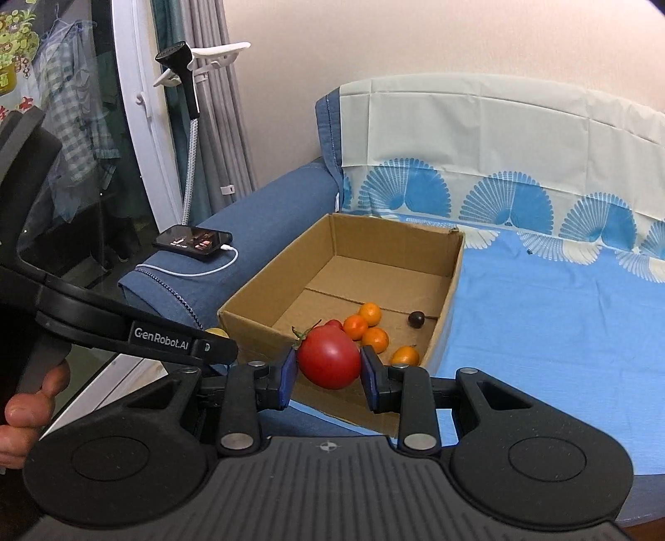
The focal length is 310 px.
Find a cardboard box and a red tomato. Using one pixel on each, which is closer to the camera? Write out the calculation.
Cardboard box: pixel (347, 261), depth ≈ 67.0 cm
Red tomato: pixel (328, 357), depth ≈ 12.9 cm
Comparison: 12.9 < 67.0
Closer to the camera: red tomato
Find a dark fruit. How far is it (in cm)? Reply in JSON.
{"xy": [416, 318], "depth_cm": 48.4}
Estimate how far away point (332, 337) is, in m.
0.14
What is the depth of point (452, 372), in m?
0.43
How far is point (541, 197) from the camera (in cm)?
67.5
